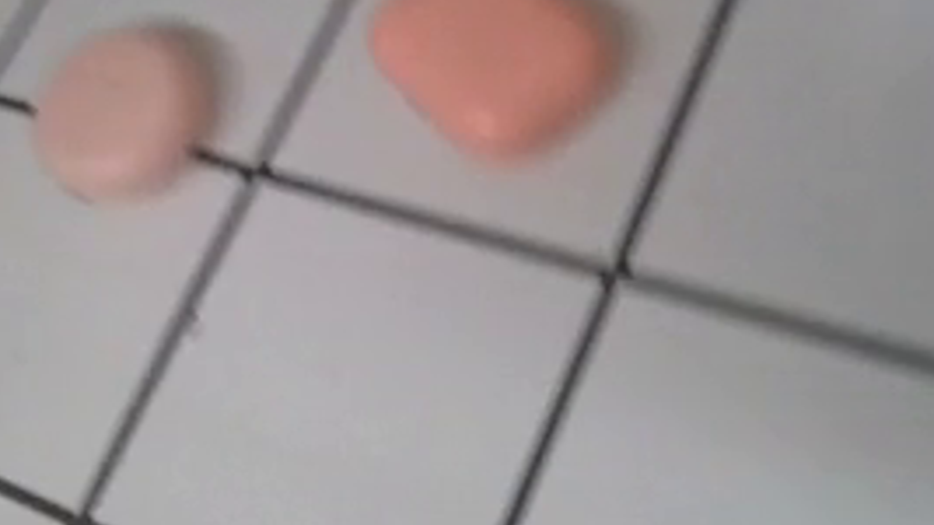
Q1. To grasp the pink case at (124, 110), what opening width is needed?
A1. 48 millimeters

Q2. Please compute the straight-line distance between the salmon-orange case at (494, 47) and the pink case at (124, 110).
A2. 99 millimeters

